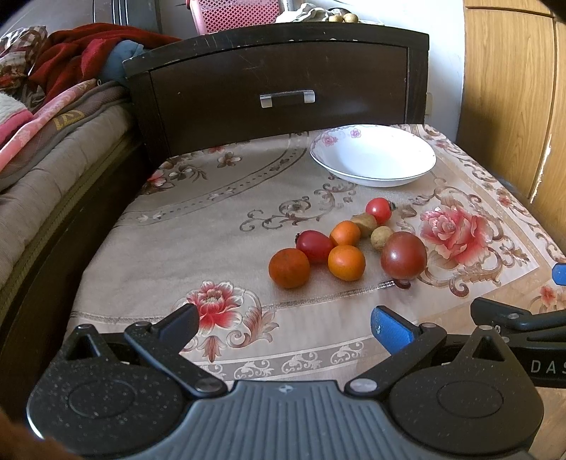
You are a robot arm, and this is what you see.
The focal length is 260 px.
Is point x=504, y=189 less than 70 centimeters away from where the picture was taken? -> Yes.
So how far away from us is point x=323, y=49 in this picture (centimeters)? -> Roughly 34.6 centimeters from the viewpoint.
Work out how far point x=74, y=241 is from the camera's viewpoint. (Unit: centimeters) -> Depth: 24.6 centimeters.
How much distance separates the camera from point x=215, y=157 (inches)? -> 17.0 inches from the camera.
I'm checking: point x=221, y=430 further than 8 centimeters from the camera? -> No.
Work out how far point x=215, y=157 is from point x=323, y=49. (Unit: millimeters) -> It comes to 268 millimeters.
